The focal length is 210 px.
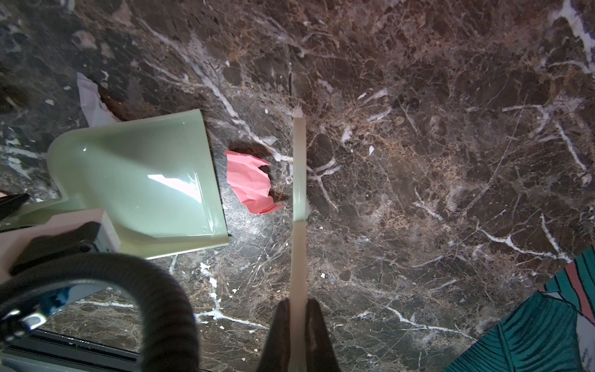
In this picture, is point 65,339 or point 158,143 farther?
point 65,339

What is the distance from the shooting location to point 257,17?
0.541ft

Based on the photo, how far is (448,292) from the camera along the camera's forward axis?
303mm

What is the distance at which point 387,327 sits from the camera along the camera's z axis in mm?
320

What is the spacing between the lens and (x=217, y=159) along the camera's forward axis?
0.204 metres

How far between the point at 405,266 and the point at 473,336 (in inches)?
8.40

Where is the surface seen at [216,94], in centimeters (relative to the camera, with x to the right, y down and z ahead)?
(-6.9, -8.1, 18.3)

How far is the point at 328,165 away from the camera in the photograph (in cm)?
21.6

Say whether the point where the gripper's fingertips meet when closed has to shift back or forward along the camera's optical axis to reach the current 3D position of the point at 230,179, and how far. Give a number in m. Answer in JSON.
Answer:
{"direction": "forward", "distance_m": 0.117}

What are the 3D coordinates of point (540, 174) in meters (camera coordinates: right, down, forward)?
(0.283, -0.021, 0.241)

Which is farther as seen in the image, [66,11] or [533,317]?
[533,317]

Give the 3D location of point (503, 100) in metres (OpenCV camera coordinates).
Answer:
(0.205, -0.086, 0.205)

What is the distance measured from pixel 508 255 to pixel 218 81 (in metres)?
0.409

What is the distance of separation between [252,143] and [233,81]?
2.01 inches

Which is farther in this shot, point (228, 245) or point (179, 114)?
point (228, 245)

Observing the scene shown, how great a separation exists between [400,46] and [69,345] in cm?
51.2

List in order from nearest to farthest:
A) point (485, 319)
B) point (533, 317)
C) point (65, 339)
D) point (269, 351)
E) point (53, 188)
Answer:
point (269, 351), point (53, 188), point (65, 339), point (485, 319), point (533, 317)

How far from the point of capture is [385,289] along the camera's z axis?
0.948ft

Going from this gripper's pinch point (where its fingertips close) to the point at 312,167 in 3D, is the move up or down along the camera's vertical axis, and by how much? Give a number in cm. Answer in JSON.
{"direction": "up", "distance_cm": 7.5}

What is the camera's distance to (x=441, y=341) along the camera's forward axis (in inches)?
13.56

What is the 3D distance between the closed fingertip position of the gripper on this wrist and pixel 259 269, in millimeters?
174

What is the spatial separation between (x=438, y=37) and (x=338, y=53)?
0.087m

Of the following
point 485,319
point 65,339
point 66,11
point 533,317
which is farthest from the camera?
point 533,317

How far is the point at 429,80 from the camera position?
0.193 m

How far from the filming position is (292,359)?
72 millimetres

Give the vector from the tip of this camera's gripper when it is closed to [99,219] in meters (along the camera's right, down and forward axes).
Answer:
(-0.117, -0.036, 0.032)

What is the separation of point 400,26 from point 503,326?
51.3cm
